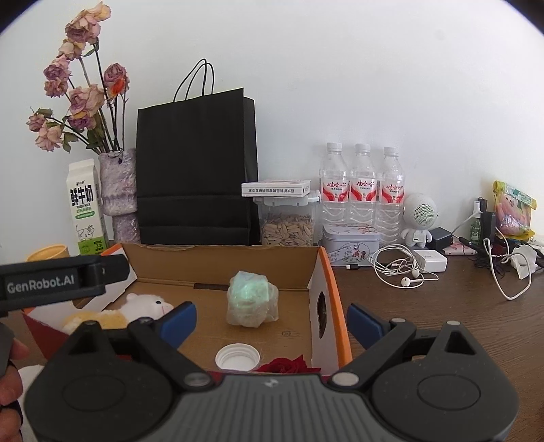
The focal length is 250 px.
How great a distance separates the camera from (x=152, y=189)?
18.98 inches

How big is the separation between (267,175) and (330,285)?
1.218 ft

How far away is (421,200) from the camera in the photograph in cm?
46.8

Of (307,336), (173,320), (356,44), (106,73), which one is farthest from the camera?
(356,44)

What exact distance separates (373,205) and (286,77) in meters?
0.341

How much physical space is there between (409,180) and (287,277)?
15.09 inches

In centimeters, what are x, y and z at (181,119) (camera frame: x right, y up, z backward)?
(-18.1, 25.0, -43.3)

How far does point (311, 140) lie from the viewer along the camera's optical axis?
0.514 metres

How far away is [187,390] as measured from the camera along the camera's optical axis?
0.051m

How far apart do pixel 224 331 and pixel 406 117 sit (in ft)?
1.850

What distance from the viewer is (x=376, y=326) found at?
0.102 meters

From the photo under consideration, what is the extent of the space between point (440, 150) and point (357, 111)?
0.223 meters

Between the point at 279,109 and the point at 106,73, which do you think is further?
the point at 279,109

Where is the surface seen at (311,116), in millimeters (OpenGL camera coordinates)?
(85, 281, -496)

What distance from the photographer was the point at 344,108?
48.1 centimetres

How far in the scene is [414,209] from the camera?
473 millimetres

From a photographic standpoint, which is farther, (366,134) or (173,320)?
(366,134)

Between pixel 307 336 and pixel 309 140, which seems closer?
pixel 307 336

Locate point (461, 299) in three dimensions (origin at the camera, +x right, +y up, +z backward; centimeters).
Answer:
(30.2, -8.6, -31.6)

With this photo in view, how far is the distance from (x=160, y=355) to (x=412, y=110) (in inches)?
24.86

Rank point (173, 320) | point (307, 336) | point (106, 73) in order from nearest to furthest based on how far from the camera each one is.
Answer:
1. point (173, 320)
2. point (307, 336)
3. point (106, 73)

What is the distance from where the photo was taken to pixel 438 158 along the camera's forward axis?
0.483 m

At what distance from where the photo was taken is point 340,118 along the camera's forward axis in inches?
19.30
